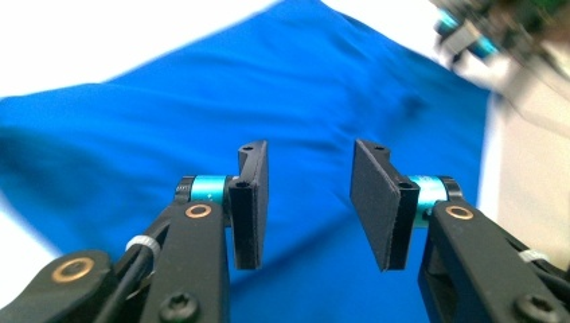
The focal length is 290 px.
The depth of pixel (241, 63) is 269mm.
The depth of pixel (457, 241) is 62mm.
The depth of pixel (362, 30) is 376mm.
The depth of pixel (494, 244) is 61mm.
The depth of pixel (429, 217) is 81mm.
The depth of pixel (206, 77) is 249mm.
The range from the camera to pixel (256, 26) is 315mm.
